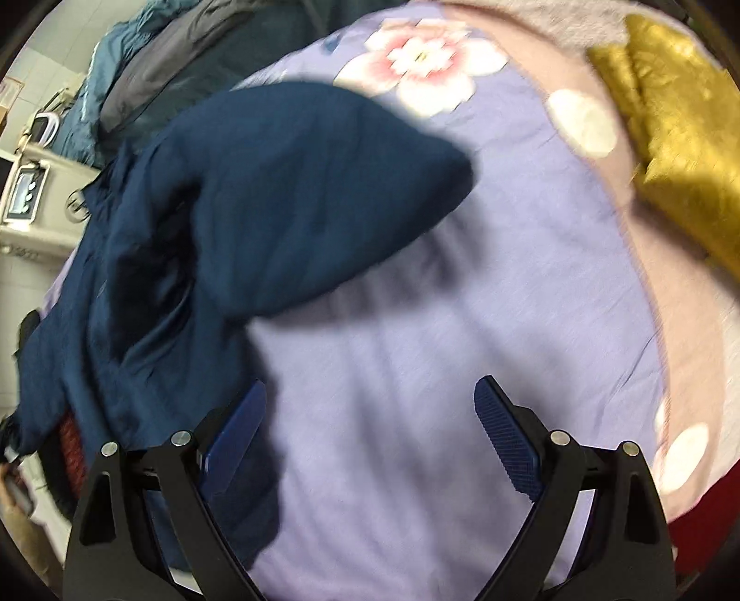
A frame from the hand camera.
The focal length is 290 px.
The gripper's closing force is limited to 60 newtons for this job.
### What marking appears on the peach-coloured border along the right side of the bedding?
Pale, rounded spots

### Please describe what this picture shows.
A two-fingered gripper is positioned above a lilac sheet with a floral design, on which dark blue fabric is lying, with a shiny gold item to the right and other fabrics in the background.

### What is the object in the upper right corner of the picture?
It is a shiny, gold-coloured item with a crinkled, fabric-like surface.

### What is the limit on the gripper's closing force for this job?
The closing force is limited to 60 newtons.

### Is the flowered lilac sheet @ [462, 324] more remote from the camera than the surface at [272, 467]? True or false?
false

